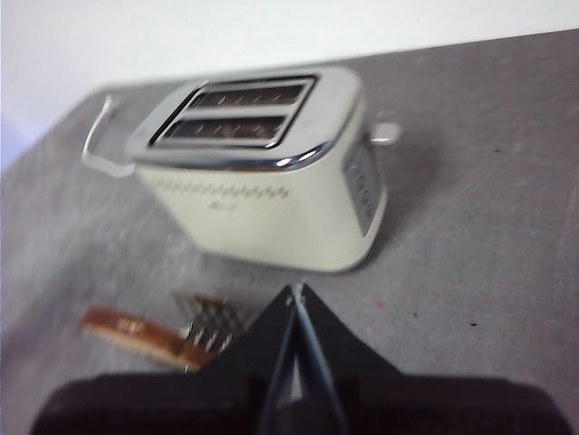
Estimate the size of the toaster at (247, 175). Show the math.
Physical size ~ 24.9 cm
Endpoints: (145, 185), (375, 163)
Size in the image = sqrt((375 - 145)**2 + (185 - 163)**2) = 231 px
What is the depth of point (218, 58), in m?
0.927
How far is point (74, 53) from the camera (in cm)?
105.3
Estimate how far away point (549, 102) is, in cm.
54.6
